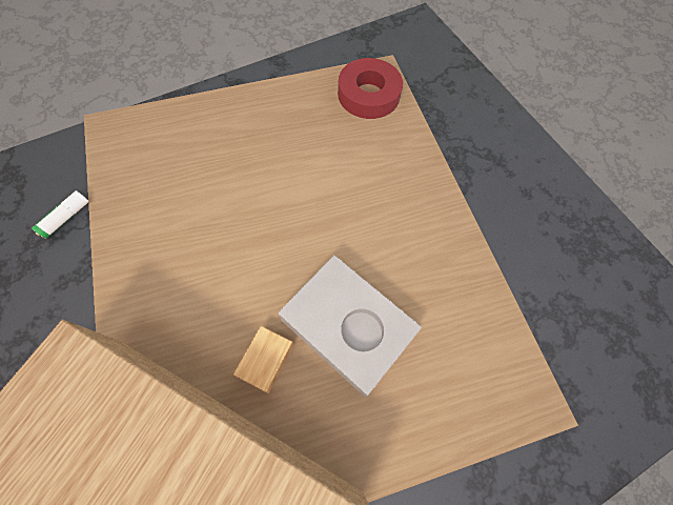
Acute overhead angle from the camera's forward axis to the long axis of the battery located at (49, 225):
32°
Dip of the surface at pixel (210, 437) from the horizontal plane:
0°
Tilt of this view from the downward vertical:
23°
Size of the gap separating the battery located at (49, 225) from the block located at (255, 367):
0.21 meters
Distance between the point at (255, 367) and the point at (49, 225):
0.23 meters
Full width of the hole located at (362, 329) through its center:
0.03 meters
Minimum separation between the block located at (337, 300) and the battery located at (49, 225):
0.22 meters
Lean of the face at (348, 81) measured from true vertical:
90°
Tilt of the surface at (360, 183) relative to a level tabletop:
0°
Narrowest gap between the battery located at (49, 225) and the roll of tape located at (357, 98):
0.28 meters
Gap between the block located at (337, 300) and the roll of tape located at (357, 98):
0.18 meters
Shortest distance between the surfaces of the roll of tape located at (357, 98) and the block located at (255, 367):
0.25 meters
